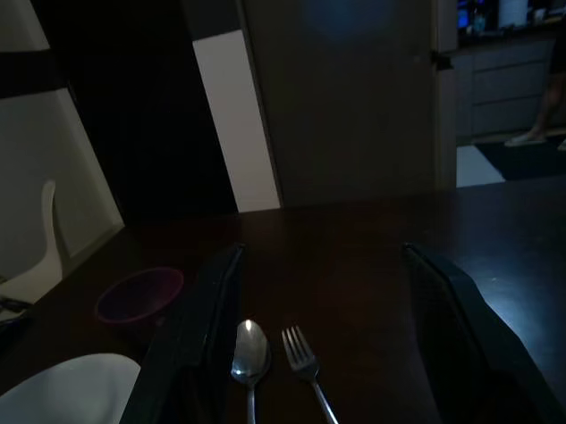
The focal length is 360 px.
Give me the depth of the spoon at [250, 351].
32.6 cm
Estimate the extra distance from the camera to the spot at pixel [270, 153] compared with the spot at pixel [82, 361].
74.0 cm
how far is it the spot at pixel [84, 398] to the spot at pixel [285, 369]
17.3 cm
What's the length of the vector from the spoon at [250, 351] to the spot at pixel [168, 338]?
27.5 cm
